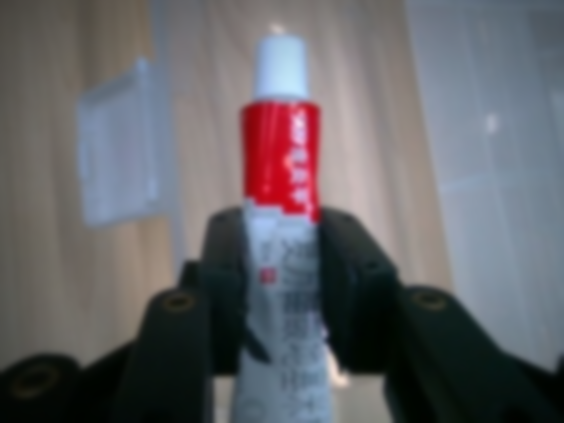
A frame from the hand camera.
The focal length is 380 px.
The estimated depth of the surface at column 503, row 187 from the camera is 12 inches.
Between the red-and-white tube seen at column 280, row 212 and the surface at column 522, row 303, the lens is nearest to the red-and-white tube seen at column 280, row 212.
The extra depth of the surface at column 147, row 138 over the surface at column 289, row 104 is 2 inches.
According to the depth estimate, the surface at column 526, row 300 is 12 inches from the camera.
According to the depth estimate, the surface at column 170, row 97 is 10 inches from the camera.
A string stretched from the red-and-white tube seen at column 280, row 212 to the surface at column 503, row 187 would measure 11 inches.
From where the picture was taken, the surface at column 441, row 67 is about 12 inches away.
